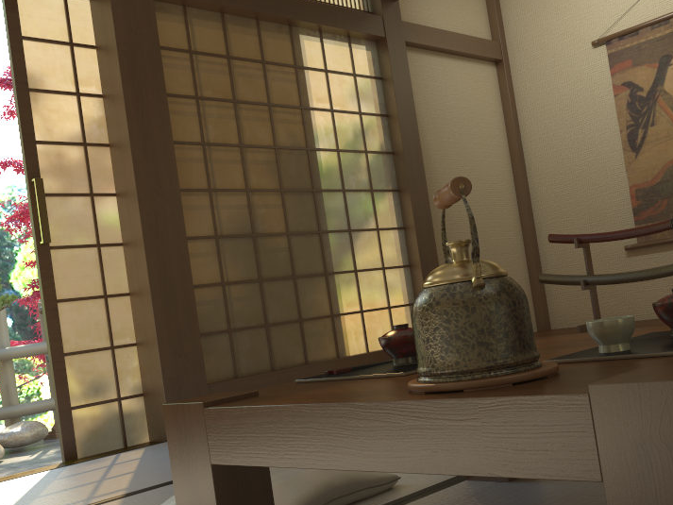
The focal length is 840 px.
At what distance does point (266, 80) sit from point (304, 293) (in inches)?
48.8

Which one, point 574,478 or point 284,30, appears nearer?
point 574,478

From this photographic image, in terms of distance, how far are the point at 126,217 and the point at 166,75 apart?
2.64 ft

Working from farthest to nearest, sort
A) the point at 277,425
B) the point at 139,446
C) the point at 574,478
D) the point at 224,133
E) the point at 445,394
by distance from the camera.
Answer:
1. the point at 224,133
2. the point at 139,446
3. the point at 277,425
4. the point at 445,394
5. the point at 574,478

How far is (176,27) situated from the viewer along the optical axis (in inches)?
175

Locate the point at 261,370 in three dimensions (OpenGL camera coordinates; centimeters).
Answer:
(-40, -64, -448)

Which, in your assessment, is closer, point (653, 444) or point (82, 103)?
point (653, 444)

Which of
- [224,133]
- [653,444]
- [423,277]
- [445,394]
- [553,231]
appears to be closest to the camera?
[653,444]

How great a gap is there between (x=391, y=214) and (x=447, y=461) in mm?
4386

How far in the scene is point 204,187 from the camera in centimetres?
441

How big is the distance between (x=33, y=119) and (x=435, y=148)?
2.86 m

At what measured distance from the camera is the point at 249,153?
467cm

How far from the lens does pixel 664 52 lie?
18.7 ft

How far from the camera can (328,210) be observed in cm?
504

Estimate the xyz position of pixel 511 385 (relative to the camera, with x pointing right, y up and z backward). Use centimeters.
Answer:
(23, -18, -113)

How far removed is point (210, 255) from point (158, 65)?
990 millimetres

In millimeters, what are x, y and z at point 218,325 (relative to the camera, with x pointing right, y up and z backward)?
(-614, -378, -4327)

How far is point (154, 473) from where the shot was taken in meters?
2.97

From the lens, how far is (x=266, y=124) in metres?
4.79

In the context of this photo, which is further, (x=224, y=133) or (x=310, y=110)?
(x=310, y=110)

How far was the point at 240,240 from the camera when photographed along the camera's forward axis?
14.8 ft

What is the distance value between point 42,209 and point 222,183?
1024 millimetres

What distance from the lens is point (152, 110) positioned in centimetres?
414
